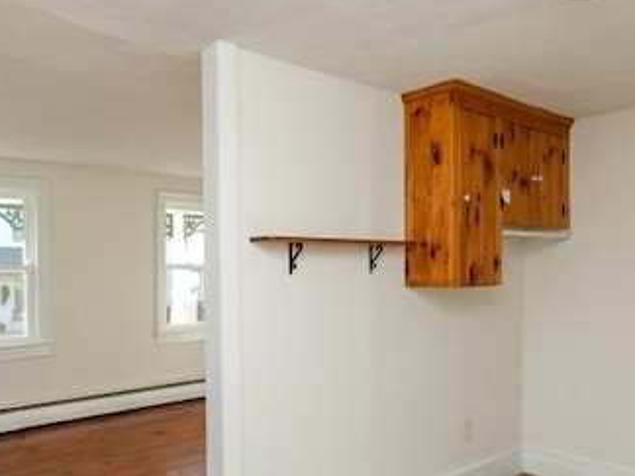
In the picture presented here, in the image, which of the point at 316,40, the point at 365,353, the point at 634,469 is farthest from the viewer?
the point at 634,469

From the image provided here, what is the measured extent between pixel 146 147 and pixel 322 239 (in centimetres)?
249

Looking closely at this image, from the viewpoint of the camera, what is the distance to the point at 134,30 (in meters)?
2.29

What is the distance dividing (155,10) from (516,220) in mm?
2177

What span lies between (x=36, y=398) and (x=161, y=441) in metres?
1.29

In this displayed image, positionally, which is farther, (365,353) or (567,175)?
(567,175)

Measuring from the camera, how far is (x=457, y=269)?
2.97 metres

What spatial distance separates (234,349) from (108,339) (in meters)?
3.48

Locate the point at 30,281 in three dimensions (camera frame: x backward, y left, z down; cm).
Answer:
(-498, 248, 37)

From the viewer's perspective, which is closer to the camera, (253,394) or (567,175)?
(253,394)

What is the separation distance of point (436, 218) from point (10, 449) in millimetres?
3517

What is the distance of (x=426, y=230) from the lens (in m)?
3.08

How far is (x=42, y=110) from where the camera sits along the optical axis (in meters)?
3.45

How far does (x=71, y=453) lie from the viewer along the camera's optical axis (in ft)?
13.6

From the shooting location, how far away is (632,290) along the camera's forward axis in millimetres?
3579

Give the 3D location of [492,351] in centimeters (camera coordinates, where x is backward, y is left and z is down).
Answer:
(-375, -106, 71)

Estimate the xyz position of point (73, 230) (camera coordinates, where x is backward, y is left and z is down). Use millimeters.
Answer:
(-5232, 2185, -65)

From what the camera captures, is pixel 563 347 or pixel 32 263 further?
pixel 32 263

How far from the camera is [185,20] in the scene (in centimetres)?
222

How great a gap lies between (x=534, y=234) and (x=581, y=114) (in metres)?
0.73

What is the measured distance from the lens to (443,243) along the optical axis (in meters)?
2.99

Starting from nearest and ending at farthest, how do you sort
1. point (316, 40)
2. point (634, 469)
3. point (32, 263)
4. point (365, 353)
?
point (316, 40) < point (365, 353) < point (634, 469) < point (32, 263)

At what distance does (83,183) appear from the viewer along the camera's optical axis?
5.31 meters
